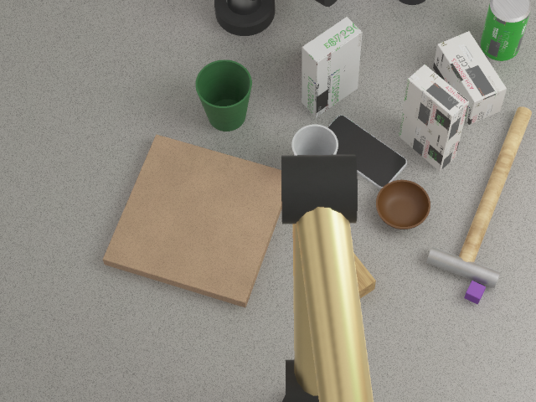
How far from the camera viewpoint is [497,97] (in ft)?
6.392

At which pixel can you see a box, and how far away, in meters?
[470,75], 1.946 meters

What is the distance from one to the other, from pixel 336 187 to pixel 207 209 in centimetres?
61.0

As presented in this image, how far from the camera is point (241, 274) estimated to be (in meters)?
1.858

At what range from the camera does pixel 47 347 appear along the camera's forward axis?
183.6 cm

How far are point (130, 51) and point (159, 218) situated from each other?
33.2 centimetres

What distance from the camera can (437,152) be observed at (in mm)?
1910

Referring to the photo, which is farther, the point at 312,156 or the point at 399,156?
the point at 399,156

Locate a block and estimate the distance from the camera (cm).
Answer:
(475, 292), 183.5 cm

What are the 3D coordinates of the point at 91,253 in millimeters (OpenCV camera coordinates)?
(-276, 82, 1903)

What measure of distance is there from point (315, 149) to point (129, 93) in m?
0.333

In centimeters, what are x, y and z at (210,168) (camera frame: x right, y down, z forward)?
(-9.1, -5.1, 194.0)

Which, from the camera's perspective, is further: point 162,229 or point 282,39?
point 282,39

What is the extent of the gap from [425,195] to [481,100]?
0.583 feet

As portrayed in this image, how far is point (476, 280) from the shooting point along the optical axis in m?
1.852

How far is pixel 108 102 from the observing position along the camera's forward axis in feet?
6.640

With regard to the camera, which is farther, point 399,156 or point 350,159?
point 399,156

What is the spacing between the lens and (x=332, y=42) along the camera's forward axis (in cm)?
186.8

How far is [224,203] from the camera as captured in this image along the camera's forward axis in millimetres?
1912
